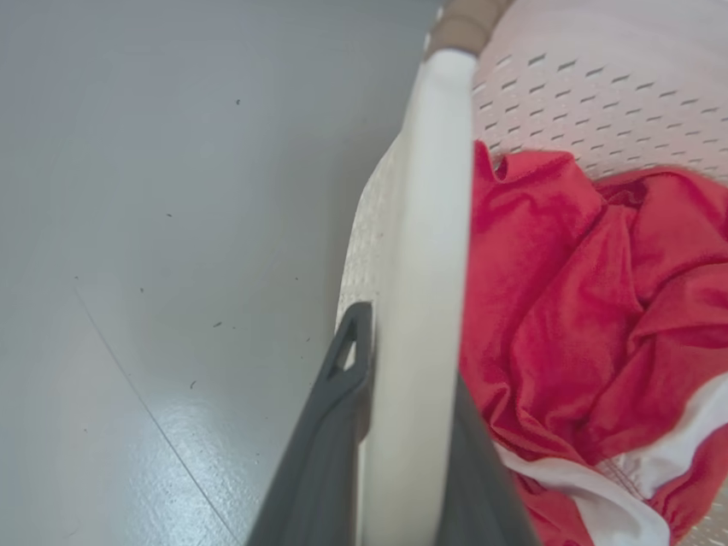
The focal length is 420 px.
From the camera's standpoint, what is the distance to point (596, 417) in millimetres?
188

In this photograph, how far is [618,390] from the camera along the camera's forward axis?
0.619 ft

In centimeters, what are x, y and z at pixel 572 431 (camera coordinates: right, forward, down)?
(10.2, 19.6, 7.8)

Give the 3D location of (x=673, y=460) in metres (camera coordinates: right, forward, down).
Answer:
(0.138, 0.172, 0.084)

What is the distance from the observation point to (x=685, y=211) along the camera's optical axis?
200 mm

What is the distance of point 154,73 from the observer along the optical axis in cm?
21.3

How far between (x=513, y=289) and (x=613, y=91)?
0.098 m

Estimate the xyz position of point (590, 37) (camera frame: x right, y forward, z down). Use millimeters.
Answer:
(79, 141, -83)

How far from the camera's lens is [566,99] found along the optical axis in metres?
0.172

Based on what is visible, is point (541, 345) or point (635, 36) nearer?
point (635, 36)

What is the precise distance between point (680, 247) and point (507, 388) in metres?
0.112

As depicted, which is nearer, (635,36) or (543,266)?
(635,36)

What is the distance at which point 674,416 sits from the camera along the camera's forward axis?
0.572ft

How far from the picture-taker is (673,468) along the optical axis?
17.3 centimetres

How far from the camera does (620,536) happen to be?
15.4 cm

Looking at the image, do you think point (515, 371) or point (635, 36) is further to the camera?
point (515, 371)

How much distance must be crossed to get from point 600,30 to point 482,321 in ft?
0.427

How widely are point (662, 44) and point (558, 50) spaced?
37 mm

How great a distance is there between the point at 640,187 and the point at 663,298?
0.062 meters

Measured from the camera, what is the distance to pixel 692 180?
199 millimetres
